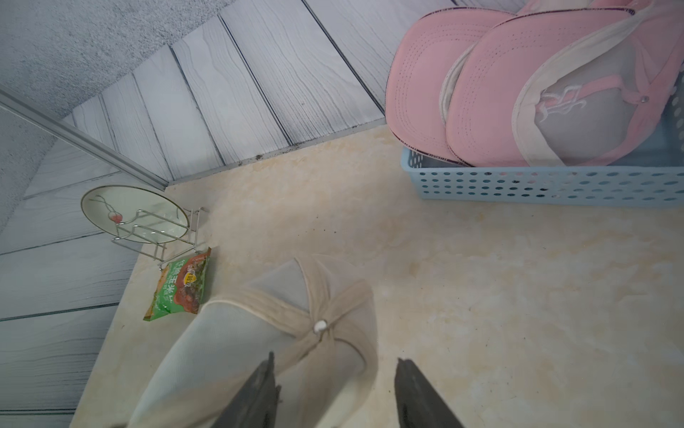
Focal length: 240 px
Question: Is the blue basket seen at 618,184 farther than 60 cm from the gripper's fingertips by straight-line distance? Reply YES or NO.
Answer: NO

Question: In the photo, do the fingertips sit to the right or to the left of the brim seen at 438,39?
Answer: left

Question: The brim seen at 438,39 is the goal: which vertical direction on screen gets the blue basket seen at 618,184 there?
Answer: up

